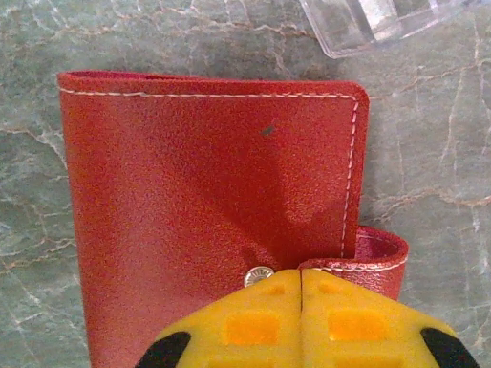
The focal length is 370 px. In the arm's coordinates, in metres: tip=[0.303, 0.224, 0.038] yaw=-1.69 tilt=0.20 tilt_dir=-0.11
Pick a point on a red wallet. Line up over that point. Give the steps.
Red wallet: at (212, 197)
Spot straight below the gripper: (302, 242)
Gap right in the picture ~ -0.021 m
Gap up in the picture ~ 0.024 m
Picture right, in the arm's axes = (cos(yaw), sin(yaw)) = (cos(-1.69), sin(-1.69)) = (-0.119, -0.993)
Picture up, in the arm's axes = (-sin(yaw), cos(yaw)) = (0.993, -0.119)
Move = gap right * picture right + gap up * picture up = -0.021 * (-0.119, -0.993) + 0.024 * (0.993, -0.119) = (0.026, 0.018) m
Target = tip + move = (0.303, 0.224) + (0.026, 0.018) = (0.329, 0.242) m
Distance to move = sqrt(0.026**2 + 0.018**2) = 0.032 m
Lined up to begin with (within 0.02 m)? 0.032 >= 0.02, so no
